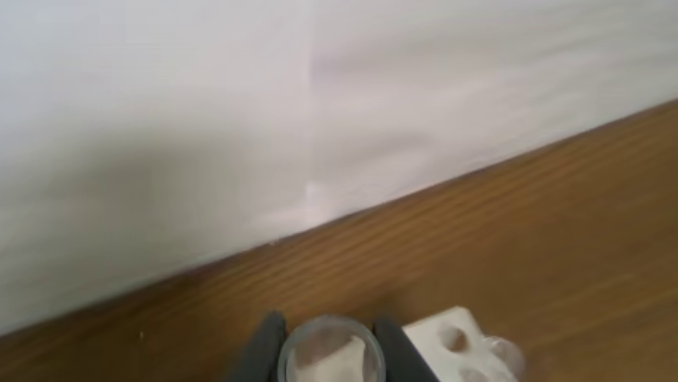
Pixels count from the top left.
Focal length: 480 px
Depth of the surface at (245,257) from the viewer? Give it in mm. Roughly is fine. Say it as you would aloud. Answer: Three hundred ninety-nine millimetres
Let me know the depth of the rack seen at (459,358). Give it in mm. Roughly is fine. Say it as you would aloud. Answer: Two hundred sixty-five millimetres
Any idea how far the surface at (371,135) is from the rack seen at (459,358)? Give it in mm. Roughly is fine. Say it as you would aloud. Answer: One hundred sixty-nine millimetres
